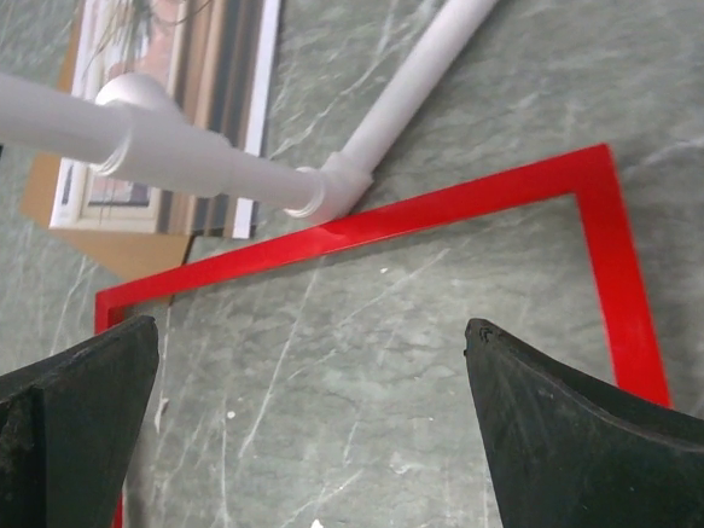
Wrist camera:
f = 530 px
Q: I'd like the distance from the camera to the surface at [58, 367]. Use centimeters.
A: 9.7
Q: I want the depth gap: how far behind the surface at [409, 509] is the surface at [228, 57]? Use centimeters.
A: 12.4
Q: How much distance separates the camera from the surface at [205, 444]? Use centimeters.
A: 41.9
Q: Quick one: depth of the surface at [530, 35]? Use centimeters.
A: 32.1
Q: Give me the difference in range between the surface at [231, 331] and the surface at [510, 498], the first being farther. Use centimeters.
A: 30.3
